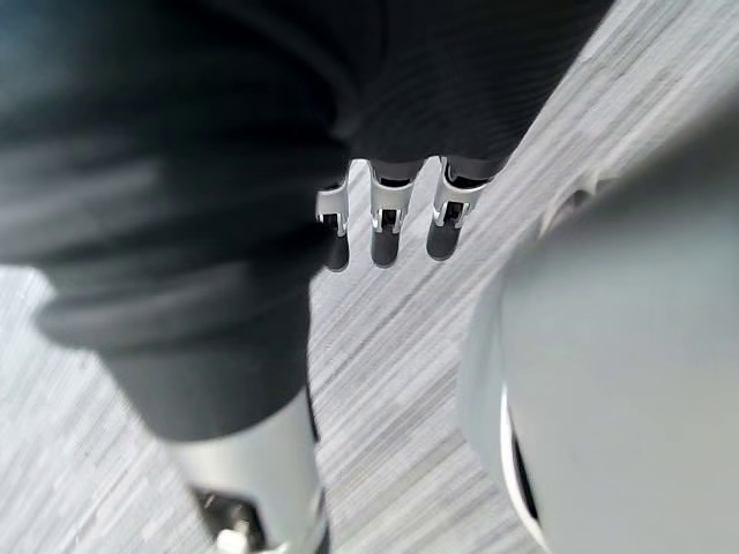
Question: Depth to the spot at pixel column 635, row 500, please. Roughly is fine.
Answer: 0.09 m

Question: I need to know: is the spot at pixel column 411, row 95 nearer the camera than the spot at pixel column 679, row 29 is? Reply YES or NO.
Answer: YES

Question: Depth of the spot at pixel column 65, row 513 from the viewer? Roughly is fine.
Answer: 1.24 m

Question: How far away from the viewer does the spot at pixel column 574, row 513 sit? Roughly is fine.
Answer: 0.10 m

Question: Of the two, the spot at pixel column 582, row 266 and the spot at pixel column 305, row 456, which is closest to the camera?
Answer: the spot at pixel column 305, row 456

